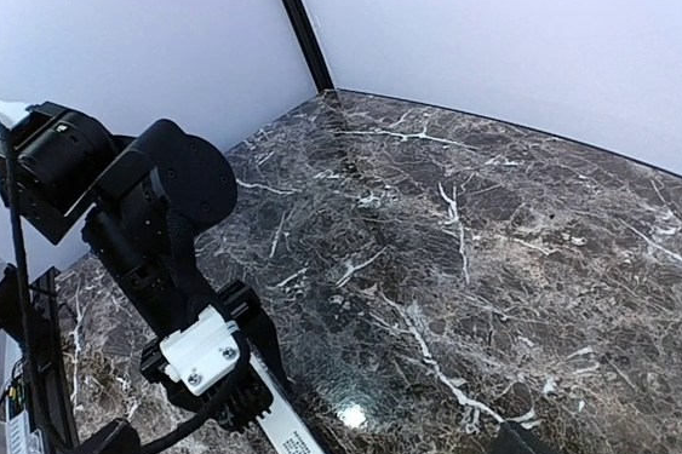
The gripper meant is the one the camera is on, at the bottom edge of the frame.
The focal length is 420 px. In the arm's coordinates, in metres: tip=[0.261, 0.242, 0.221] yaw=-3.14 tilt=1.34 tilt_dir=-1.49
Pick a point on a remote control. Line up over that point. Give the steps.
Remote control: at (302, 450)
Where the gripper would land: below the picture
Offset right in the picture ≈ -0.075 m
Offset up in the picture ≈ 0.077 m
Picture right, in the arm's axes = (cos(yaw), sin(yaw)) = (cos(-3.14), sin(-3.14)) = (-1.000, -0.002)
Picture up, in the arm's axes = (-sin(yaw), cos(yaw)) = (0.002, -1.000)
Move = offset right * picture right + offset up * picture up = -0.075 * (-1.000, -0.002) + 0.077 * (0.002, -1.000) = (0.075, -0.077) m
New position = tip + move = (0.261, 0.242) + (0.075, -0.077) = (0.336, 0.165) m
Distance to move = sqrt(0.075^2 + (-0.077)^2) = 0.107 m
Lined up already (within 0.02 m)? 0.107 >= 0.02, so no
